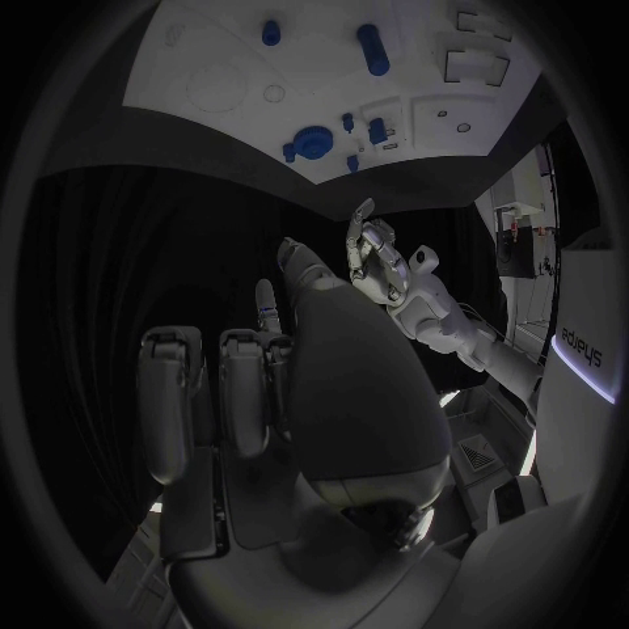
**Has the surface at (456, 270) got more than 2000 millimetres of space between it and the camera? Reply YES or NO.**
NO

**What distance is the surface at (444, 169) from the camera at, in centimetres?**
27.8 centimetres.

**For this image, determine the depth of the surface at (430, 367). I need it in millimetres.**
Around 1024 millimetres.

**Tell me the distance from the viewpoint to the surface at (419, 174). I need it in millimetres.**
Its depth is about 327 millimetres.

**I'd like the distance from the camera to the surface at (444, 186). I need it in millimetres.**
Approximately 364 millimetres.

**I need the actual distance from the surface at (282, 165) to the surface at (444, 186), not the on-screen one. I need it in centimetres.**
I'd say 44.9 centimetres.

